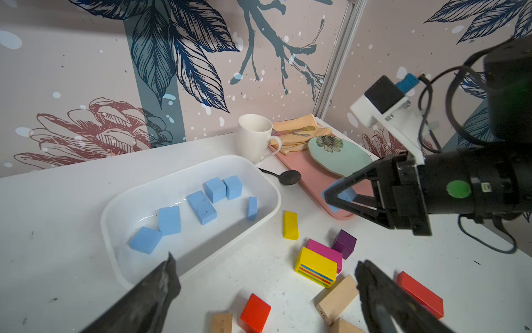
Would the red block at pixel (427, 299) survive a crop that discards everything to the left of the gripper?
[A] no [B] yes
[B] yes
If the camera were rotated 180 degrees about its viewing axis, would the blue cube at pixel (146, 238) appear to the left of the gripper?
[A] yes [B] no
[B] no
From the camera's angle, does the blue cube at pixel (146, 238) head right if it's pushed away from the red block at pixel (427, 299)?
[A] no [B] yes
[A] no
